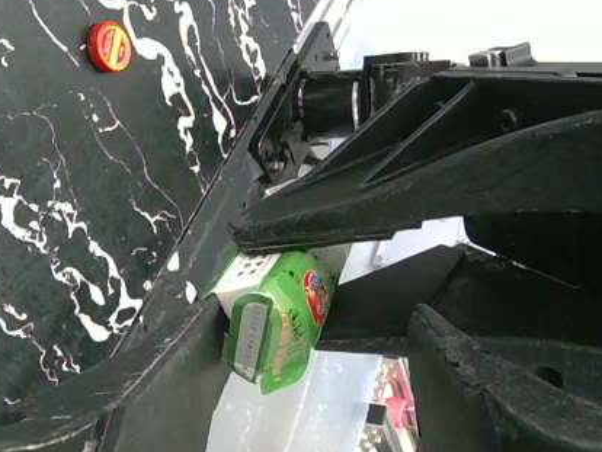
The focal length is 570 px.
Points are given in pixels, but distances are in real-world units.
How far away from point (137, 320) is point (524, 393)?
0.979 feet

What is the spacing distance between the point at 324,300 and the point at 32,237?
18.3cm

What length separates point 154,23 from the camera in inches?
13.77

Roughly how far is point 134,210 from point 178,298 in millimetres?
75

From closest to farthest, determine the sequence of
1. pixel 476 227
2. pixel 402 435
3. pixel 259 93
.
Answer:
1. pixel 476 227
2. pixel 259 93
3. pixel 402 435

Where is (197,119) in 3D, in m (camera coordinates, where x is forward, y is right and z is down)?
(0.394, -0.071, -0.073)

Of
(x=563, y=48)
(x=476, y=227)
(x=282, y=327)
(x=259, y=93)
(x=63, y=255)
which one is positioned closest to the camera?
(x=282, y=327)

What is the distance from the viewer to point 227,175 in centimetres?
43.5

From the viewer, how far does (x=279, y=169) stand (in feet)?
1.63

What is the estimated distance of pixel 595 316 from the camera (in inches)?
5.39

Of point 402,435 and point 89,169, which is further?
point 402,435

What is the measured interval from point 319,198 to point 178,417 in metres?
0.07

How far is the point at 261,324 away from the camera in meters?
0.13

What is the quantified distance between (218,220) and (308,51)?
0.693ft

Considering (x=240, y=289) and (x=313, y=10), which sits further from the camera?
(x=313, y=10)

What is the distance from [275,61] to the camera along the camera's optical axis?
19.61 inches

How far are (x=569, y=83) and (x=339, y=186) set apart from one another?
6.2cm

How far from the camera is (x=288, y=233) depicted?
14.9cm

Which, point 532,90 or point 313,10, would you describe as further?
point 313,10

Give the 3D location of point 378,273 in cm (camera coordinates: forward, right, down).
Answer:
(18.2, 2.5, 1.5)

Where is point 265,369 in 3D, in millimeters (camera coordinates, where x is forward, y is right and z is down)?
(135, -8, 34)

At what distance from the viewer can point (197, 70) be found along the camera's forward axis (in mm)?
392

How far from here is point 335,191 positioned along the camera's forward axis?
0.510ft
